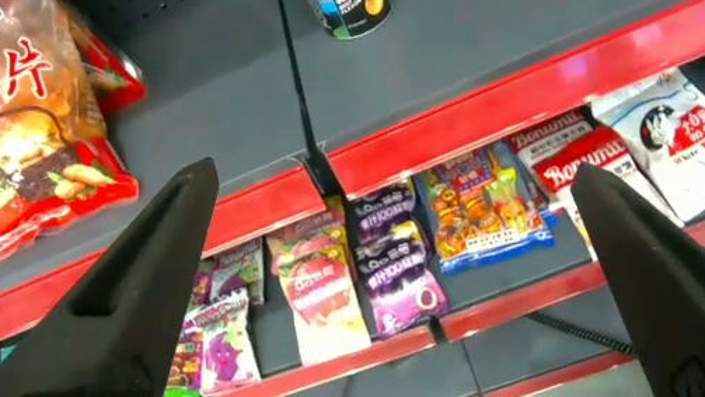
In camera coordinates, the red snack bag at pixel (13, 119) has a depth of 36 cm.
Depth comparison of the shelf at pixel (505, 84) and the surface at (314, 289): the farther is the surface at (314, 289).
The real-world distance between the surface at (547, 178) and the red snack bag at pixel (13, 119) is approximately 62 cm.
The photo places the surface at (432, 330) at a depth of 65 cm.
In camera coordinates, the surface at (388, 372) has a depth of 101 cm.
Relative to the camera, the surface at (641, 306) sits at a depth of 10 cm.
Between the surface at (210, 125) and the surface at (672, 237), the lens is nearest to the surface at (672, 237).
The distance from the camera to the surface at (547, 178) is 65 cm.
